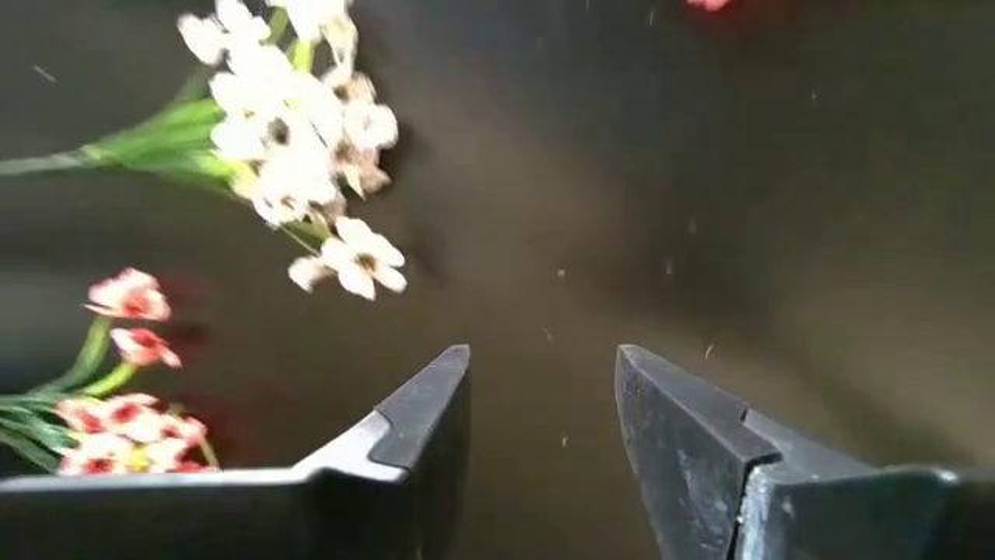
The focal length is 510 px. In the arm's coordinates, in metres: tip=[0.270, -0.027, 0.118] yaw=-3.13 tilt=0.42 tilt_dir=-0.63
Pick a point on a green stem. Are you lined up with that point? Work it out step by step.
Green stem: at (118, 375)
Going straight down, the gripper lands at: (625, 293)
Error right in the image ≈ -0.320 m
Error up in the image ≈ -0.067 m
Image right, in the arm's axes = (cos(yaw), sin(yaw)) = (cos(-3.13), sin(-3.13)) = (-1.000, -0.012)
Image up, in the arm's axes = (-sin(yaw), cos(yaw)) = (0.012, -1.000)
Move = error right * image right + error up * image up = -0.320 * (-1.000, -0.012) + (-0.067) * (0.012, -1.000) = (0.319, 0.071) m
Target = tip + move = (0.270, -0.027) + (0.319, 0.071) = (0.589, 0.044) m
Distance to move = sqrt(0.319^2 + 0.071^2) = 0.327 m
Lined up (within 0.02 m)? 0.327 >= 0.02, so no
